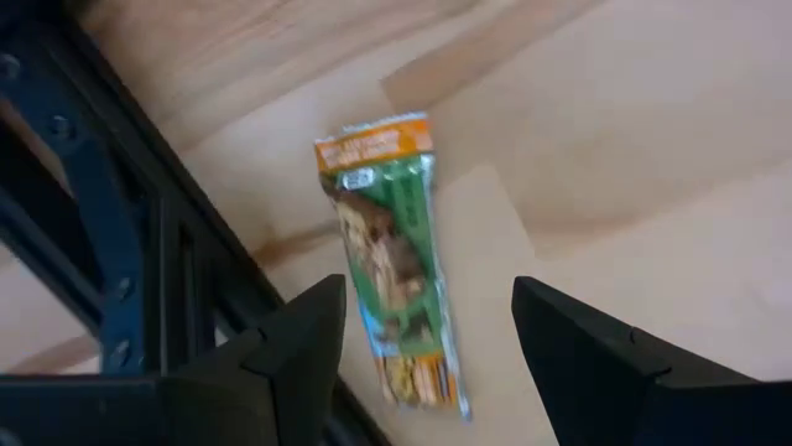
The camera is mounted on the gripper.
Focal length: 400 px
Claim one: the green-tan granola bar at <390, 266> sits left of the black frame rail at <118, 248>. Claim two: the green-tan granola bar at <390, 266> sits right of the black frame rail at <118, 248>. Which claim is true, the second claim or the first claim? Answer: the second claim
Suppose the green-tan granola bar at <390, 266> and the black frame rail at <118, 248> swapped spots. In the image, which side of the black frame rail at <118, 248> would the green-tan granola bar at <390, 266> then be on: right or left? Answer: left
